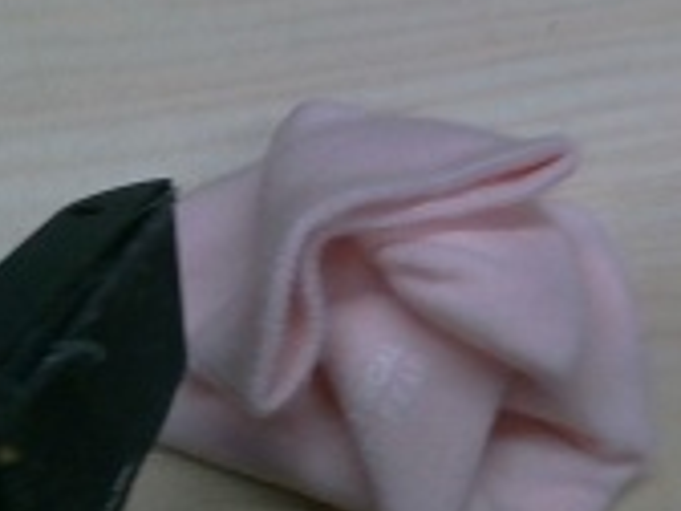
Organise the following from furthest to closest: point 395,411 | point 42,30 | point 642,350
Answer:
point 42,30 → point 642,350 → point 395,411

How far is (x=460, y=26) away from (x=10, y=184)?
0.082 meters

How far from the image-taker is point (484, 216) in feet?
0.380

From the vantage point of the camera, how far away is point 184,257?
12.0 cm

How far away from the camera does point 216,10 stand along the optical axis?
0.521 ft

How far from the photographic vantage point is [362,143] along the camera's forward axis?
12.5 centimetres

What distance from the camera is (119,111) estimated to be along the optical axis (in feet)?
0.501

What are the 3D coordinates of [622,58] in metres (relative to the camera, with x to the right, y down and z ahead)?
(0.053, -0.037, 0.157)

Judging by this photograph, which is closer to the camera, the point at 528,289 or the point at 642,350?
the point at 528,289

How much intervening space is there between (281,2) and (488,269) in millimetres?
74

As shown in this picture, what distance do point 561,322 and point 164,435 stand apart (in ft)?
0.197

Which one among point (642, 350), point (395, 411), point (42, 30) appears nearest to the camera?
point (395, 411)

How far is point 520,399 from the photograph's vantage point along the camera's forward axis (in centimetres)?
12.4

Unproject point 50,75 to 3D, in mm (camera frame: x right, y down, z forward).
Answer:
(-49, -31, 155)

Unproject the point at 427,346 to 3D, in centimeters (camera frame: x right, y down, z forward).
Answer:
(1.2, 1.2, 11.5)

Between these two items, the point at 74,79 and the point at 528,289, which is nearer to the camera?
the point at 528,289

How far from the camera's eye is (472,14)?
0.159 meters

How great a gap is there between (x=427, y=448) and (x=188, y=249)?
0.041 meters

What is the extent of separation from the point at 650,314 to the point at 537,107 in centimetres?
4.1

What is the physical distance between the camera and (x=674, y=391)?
13.9cm

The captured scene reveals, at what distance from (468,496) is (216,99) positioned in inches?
3.10

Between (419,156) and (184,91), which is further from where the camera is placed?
(184,91)

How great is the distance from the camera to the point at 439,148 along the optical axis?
0.395 feet
